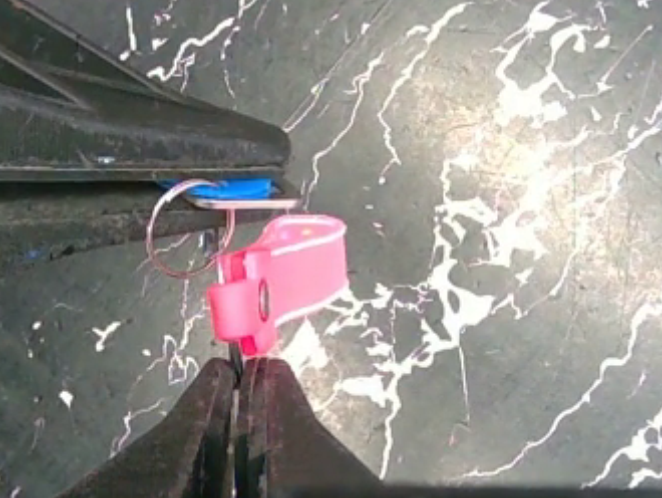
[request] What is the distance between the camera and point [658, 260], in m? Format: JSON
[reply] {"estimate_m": 0.310}
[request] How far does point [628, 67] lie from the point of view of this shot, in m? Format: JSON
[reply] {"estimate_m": 0.304}
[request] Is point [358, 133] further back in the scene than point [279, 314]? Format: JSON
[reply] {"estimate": true}
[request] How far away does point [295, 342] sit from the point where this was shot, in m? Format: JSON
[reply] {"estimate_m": 0.325}
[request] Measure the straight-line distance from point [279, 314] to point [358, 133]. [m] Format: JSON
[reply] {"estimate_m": 0.180}
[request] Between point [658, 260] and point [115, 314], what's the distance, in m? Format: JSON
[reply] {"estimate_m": 0.220}
